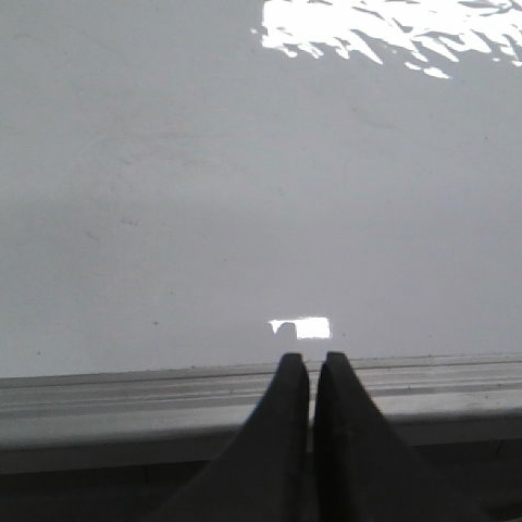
Depth-wise, along the approach, the grey metal ledge near (132, 395) lies in front of the fingers by four centimetres.
For the TCP to aim directly at the grey metal ledge near (132, 395), the required in-plane correction is five centimetres left and three centimetres down.
